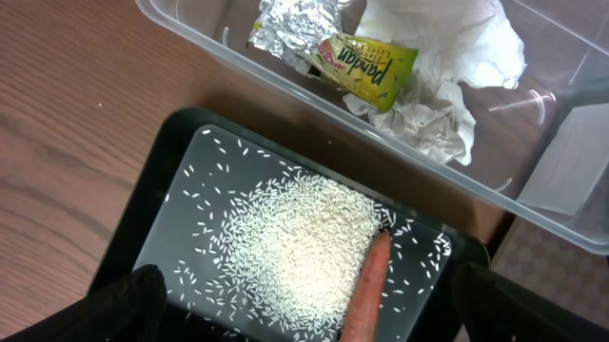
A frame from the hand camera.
Say the black tray at column 153, row 240 is blown rightward. Does it drift toward the middle or the edge of the image? the middle
Because of the black tray at column 153, row 240, which side of the frame is the risky lane, left or right? left
